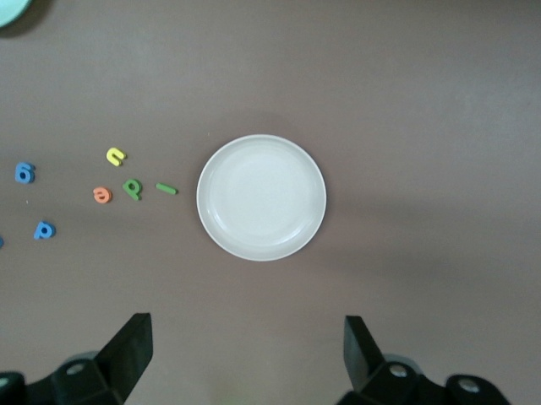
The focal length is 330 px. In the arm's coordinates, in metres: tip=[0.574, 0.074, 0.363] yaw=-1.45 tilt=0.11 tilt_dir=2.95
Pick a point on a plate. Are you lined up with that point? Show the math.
Plate: pixel (262, 194)
Going straight down, the gripper lands at: (271, 190)
Offset right in the image ≈ -0.015 m
Offset up in the image ≈ -0.006 m
Image right, in the arm's axes = (cos(yaw), sin(yaw)) = (cos(-1.45), sin(-1.45)) = (0.121, -0.993)
Image up, in the arm's axes = (-sin(yaw), cos(yaw)) = (0.993, 0.121)
Move = offset right × image right + offset up × image up = -0.015 × (0.121, -0.993) + (-0.006) × (0.993, 0.121) = (-0.008, 0.014) m
New position = tip + move = (0.574, 0.074) + (-0.008, 0.014) = (0.566, 0.088) m
Distance to move = √((-0.008)² + 0.014²) = 0.016 m
Lined up (within 0.02 m)? 0.016 < 0.02, so yes
